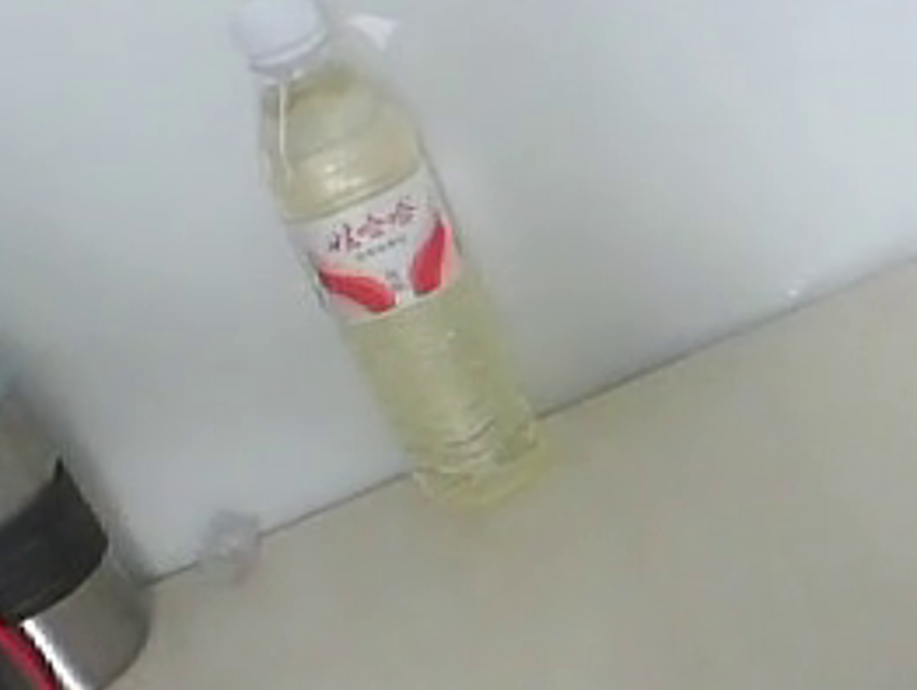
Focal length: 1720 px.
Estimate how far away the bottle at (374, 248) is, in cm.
70.6
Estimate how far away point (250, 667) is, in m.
0.72
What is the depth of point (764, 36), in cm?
74.2
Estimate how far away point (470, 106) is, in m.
0.73
